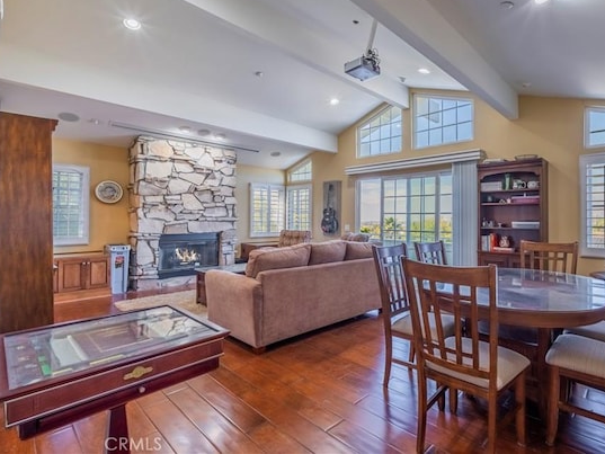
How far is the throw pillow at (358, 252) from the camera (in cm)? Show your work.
Opposite edges: (345, 252), (372, 252)
Actual size ≈ 31.1 cm
Apparent size = 372 - 345 = 27 px
Focal length ≈ 360 px
Distance = focal length * actual size / apparent size = 360 * 31.1 / 27 = 414.7 cm
